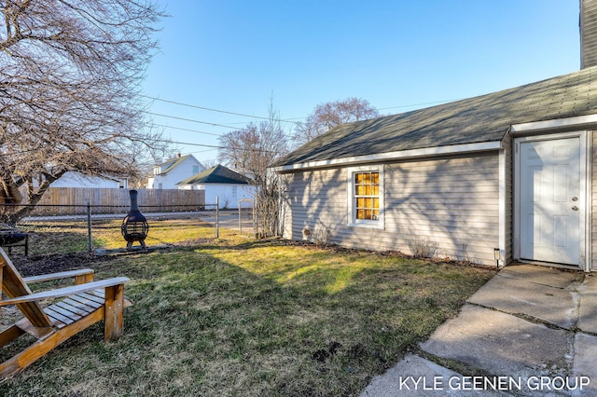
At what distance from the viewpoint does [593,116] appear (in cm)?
427

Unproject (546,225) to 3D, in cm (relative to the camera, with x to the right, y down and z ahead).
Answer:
(449, 48, 504)

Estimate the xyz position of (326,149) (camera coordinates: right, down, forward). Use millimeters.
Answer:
(874, -1504, 8531)

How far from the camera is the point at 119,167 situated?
6.41 metres

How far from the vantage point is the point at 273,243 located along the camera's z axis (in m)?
8.06

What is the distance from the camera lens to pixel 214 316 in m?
3.19

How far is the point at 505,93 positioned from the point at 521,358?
7.20m

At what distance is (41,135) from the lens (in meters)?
4.27

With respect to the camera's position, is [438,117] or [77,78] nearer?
[77,78]

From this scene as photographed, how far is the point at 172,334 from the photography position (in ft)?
9.14

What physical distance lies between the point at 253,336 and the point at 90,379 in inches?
50.3

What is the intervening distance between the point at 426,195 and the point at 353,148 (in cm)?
234

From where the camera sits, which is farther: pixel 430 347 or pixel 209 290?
pixel 209 290

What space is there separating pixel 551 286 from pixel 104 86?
766cm

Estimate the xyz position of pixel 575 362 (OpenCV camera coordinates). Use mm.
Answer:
(2178, 1297, 2188)

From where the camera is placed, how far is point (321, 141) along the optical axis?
10.1 meters

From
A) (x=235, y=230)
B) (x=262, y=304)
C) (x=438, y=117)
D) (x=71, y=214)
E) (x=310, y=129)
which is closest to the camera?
(x=262, y=304)

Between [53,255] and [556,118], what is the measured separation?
33.9ft

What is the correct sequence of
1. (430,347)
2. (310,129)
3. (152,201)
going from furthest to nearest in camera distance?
(310,129) > (152,201) > (430,347)

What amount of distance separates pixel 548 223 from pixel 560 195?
53cm

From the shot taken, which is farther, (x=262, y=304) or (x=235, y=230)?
(x=235, y=230)

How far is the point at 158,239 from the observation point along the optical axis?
9.02m

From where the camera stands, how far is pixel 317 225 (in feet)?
26.6
